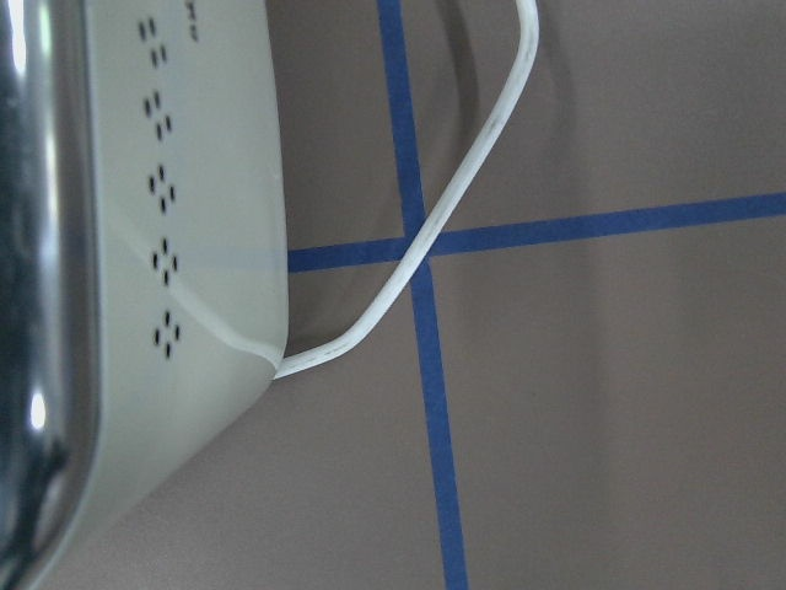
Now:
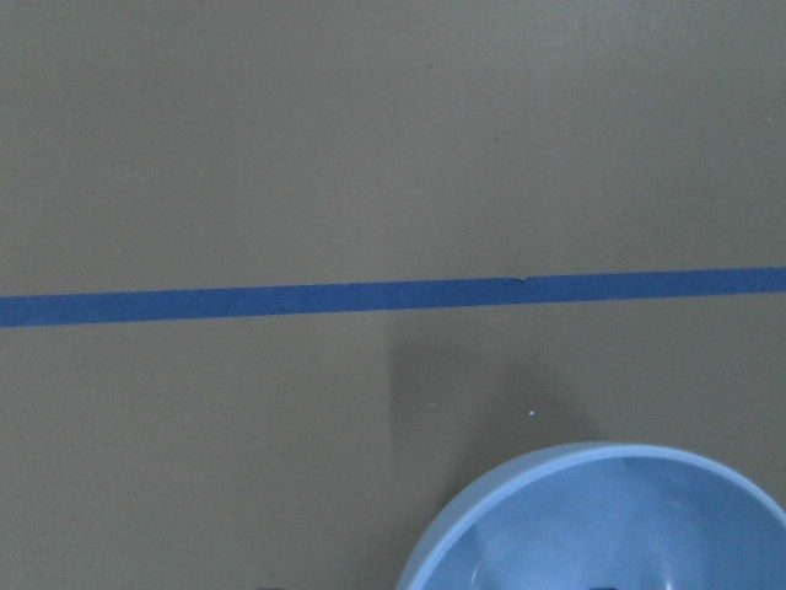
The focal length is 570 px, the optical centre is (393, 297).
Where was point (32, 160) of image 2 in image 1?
[637, 109]
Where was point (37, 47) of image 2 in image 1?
[634, 25]
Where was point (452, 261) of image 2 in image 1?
out of view
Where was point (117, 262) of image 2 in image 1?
[702, 180]
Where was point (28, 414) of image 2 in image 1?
[648, 297]
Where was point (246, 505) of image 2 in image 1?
out of view
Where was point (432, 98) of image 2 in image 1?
out of view
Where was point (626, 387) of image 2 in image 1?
out of view
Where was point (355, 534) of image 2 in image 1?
out of view
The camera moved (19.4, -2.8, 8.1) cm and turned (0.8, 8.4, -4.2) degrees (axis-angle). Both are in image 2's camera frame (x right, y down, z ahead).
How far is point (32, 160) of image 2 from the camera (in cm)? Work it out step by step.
Match in image 1: (637, 109)
Lens distortion: small
Corrected for the turn = (637, 109) rotated by (-0.8, -8.4, 4.2) degrees = (554, 141)
Shift in x = 554 − 32 = 522 px
Pixels from centre = 554 − 393 = 161 px
Depth = (focal length × move right − pixels from centre × move ahead) / shift = (570 × 19.4 − 161 × 8.1) / 522 = (11058 − 1304.1) / 522 = 9753.9 / 522 = 18.7 cm
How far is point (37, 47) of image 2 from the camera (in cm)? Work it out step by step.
Match in image 1: (634, 25)
Lens distortion: small
Corrected for the turn = (634, 25) rotated by (-0.8, -8.4, 4.2) degrees = (557, 62)
Shift in x = 557 − 37 = 520 px
Pixels from centre = 557 − 393 = 164 px
Depth = (focal length × move right − pixels from centre × move ahead) / shift = (570 × 19.4 − 164 × 8.1) / 520 = (11058 − 1328.4) / 520 = 9729.6 / 520 = 18.7 cm
